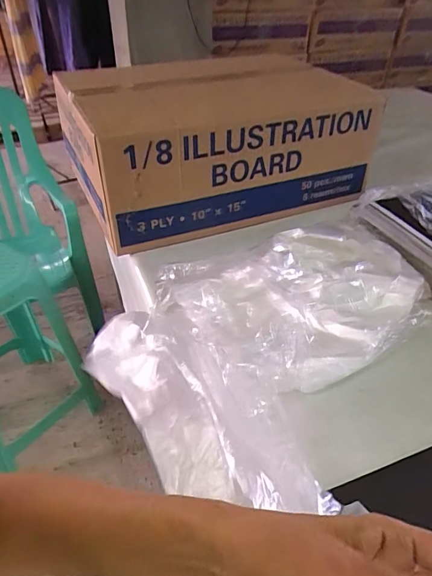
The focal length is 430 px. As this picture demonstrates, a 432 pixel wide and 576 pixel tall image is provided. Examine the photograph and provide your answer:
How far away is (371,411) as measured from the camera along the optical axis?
1.593 ft

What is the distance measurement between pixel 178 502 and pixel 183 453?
0.169 ft

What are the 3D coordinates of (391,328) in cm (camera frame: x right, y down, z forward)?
(22.8, 5.2, 55.6)

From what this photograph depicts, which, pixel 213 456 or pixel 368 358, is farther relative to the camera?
pixel 368 358

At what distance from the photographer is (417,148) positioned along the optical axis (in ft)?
4.137

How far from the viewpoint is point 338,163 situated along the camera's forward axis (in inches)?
32.11

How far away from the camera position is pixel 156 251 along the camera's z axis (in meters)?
0.747

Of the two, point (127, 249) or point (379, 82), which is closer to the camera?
point (127, 249)

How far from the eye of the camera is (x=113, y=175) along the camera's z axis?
632 mm

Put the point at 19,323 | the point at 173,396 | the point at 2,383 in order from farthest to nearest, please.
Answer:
the point at 2,383
the point at 19,323
the point at 173,396

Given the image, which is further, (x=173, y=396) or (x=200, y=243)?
(x=200, y=243)

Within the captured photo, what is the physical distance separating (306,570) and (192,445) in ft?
0.449

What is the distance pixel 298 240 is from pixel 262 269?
0.101 m

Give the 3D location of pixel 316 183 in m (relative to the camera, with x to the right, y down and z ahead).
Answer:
(0.193, -0.201, 0.821)

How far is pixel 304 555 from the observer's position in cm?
19.5

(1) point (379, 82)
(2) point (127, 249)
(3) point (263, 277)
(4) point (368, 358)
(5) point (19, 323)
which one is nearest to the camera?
(4) point (368, 358)

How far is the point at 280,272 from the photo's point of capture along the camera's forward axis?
0.598 metres

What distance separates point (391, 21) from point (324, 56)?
301 mm

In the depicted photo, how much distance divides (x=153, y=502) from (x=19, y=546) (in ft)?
0.369

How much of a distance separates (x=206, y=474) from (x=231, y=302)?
1.148 feet

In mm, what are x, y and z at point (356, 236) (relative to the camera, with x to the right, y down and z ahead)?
(236, -86, 716)

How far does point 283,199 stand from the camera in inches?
31.98

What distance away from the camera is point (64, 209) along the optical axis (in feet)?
5.468
